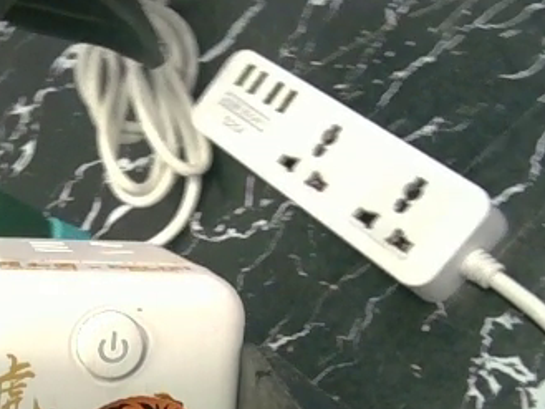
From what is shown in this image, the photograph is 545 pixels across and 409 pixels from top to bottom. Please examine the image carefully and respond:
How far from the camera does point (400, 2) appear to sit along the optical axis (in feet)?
1.279

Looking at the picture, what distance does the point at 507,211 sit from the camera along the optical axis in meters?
0.333

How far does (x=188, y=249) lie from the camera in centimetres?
40.1

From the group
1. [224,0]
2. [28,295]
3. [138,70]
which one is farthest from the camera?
[224,0]

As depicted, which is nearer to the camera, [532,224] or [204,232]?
[532,224]

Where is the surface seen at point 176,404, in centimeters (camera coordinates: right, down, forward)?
(-1.8, 3.8, 13.3)

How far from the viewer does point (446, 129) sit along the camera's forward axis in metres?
0.357

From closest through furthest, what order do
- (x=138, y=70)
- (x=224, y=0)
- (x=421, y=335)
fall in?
(x=421, y=335), (x=138, y=70), (x=224, y=0)

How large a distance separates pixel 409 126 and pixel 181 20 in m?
0.156

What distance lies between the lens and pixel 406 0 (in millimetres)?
389

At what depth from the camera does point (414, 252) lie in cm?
31.0

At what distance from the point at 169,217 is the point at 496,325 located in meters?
0.183

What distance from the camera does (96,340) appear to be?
0.127 metres

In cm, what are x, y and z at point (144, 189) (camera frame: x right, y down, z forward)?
(-7.0, -0.8, 38.8)

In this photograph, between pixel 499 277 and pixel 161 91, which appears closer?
pixel 499 277

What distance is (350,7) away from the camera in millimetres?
403

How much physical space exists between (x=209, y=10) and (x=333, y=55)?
0.095 metres

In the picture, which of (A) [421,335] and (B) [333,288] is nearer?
(A) [421,335]

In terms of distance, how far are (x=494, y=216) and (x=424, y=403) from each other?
8.4cm

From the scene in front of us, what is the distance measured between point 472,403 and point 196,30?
10.49 inches

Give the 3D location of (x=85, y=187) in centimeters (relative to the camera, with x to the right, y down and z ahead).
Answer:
(-12.0, -1.1, 45.1)

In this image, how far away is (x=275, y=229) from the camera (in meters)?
0.380

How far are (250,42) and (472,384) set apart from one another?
0.734 ft
